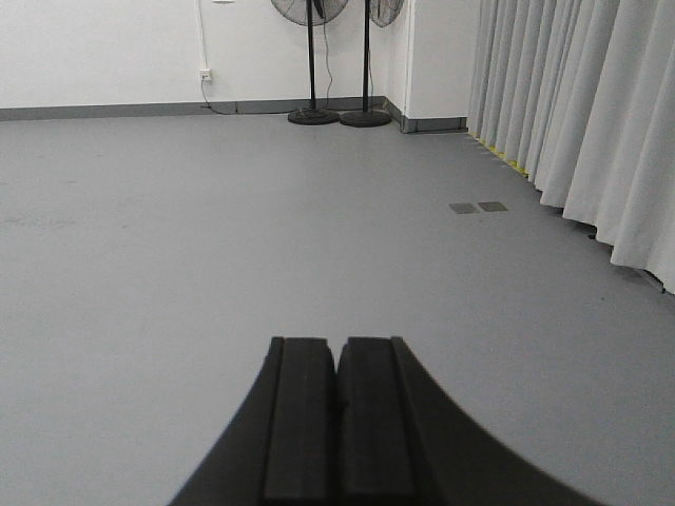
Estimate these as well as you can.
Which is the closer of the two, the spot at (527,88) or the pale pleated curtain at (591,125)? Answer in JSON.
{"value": "pale pleated curtain at (591,125)"}

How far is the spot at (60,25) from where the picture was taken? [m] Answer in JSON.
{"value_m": 3.704}

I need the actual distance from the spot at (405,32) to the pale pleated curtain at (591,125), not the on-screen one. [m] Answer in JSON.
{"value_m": 1.724}

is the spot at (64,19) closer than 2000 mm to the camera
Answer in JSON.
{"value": false}

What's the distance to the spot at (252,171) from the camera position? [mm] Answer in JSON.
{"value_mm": 2931}

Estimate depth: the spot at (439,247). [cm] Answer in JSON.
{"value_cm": 209.5}

